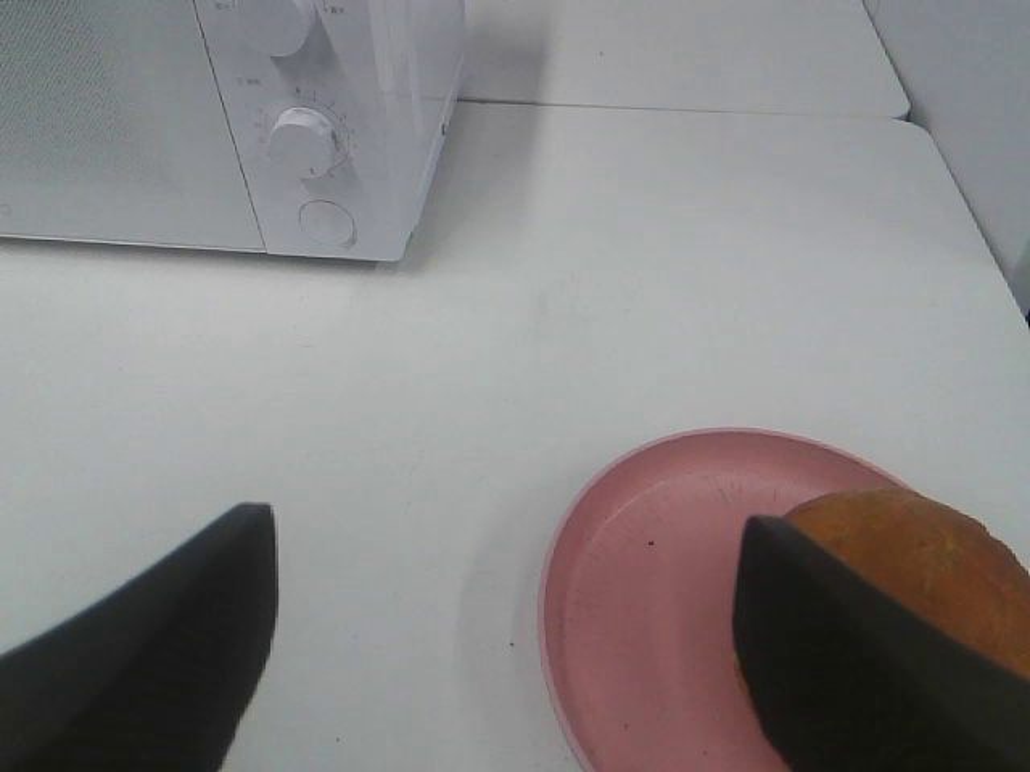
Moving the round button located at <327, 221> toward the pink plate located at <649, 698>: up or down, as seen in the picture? Down.
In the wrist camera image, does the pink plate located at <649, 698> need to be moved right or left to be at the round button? Left.
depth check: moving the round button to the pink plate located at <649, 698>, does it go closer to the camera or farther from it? Closer.
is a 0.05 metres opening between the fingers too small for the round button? No.
